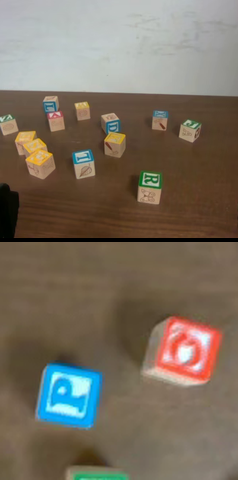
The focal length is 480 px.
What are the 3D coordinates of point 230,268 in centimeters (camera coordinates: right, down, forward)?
(6.7, -5.7, 32.2)

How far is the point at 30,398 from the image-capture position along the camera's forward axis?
0.937 feet

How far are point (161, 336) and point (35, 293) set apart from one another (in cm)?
8.1

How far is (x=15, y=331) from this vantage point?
289mm

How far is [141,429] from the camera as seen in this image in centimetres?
29.8

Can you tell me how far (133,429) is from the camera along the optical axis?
0.975 ft

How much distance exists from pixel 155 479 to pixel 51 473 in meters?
0.064

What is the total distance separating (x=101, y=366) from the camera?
0.298m

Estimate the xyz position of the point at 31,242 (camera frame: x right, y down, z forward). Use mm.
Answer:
(-56, -74, 299)

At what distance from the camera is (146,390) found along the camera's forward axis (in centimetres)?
30.2

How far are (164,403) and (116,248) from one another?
102 millimetres

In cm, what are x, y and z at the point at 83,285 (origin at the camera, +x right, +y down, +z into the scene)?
(-2.3, -4.7, 30.2)

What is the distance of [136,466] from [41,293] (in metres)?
0.121

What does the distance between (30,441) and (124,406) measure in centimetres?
6.2

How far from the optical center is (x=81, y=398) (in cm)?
26.1

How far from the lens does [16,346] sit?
288 mm

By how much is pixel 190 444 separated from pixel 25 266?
15.1 cm

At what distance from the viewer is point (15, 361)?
0.941 ft
